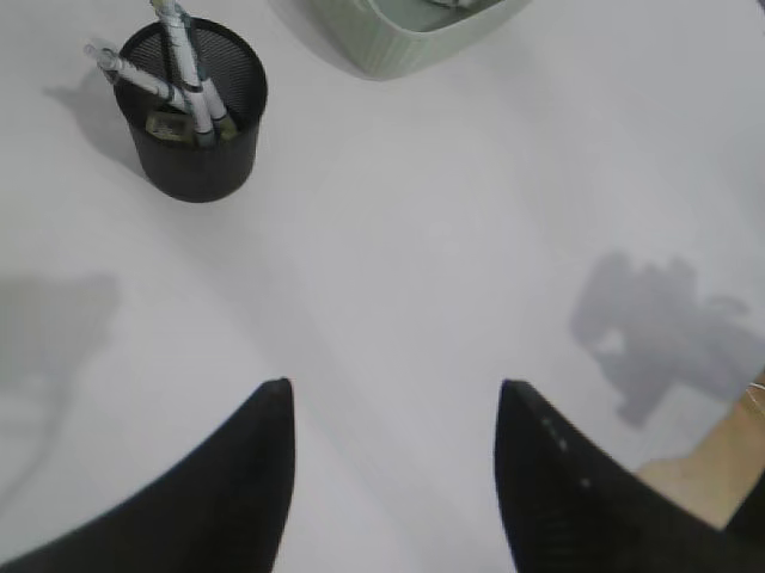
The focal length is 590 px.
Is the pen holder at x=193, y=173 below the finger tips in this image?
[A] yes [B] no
B

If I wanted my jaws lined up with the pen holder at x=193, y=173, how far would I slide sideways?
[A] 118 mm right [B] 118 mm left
B

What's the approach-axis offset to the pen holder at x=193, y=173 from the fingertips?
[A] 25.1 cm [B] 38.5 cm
A

